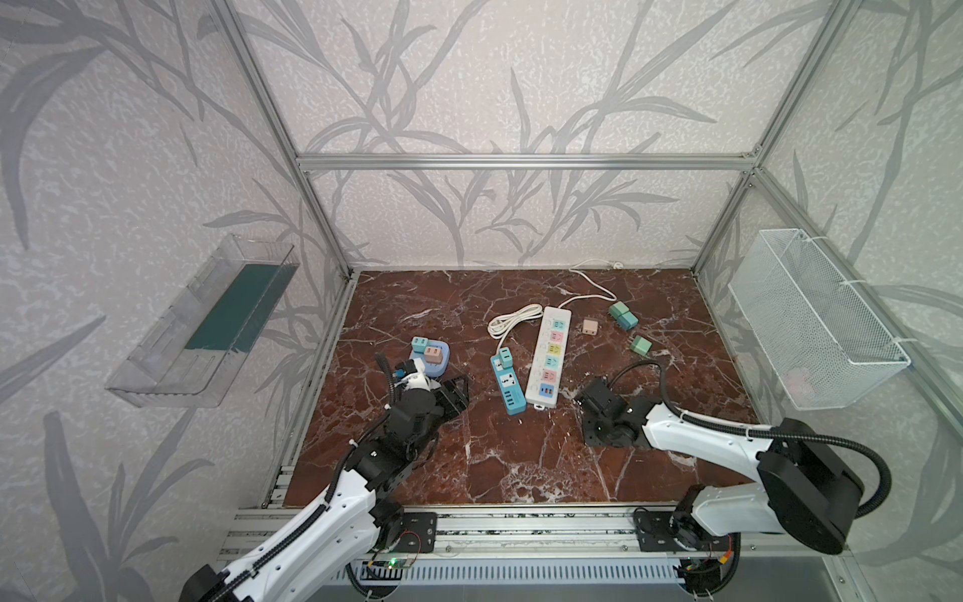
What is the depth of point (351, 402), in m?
0.94
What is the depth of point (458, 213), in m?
1.13
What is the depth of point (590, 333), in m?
1.07
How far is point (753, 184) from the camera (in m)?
0.99
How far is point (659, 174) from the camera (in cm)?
103.6
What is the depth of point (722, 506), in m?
0.58
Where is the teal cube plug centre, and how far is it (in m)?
(419, 344), 0.972 m
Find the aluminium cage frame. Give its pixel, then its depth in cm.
(302, 163), 96.4 cm
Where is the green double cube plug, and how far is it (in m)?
(624, 316), 1.090 m
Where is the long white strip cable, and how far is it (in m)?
(571, 270), 1.231 m
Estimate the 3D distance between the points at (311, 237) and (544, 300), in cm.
72.5
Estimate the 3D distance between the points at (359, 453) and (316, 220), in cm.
76.6
